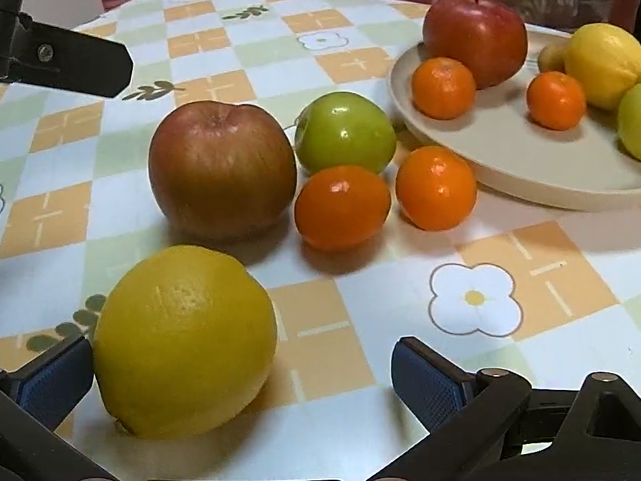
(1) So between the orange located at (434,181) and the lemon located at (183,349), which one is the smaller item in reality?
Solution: the orange
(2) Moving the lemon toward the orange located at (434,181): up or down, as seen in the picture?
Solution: up
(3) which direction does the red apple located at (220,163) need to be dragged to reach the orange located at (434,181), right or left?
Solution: right
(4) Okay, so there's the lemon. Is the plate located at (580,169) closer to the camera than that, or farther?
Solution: farther
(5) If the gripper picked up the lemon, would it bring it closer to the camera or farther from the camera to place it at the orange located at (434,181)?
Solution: farther
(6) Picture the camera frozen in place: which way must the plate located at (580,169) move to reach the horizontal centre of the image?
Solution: left
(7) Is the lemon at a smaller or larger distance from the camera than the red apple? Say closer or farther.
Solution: closer
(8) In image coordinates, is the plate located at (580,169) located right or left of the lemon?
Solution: right
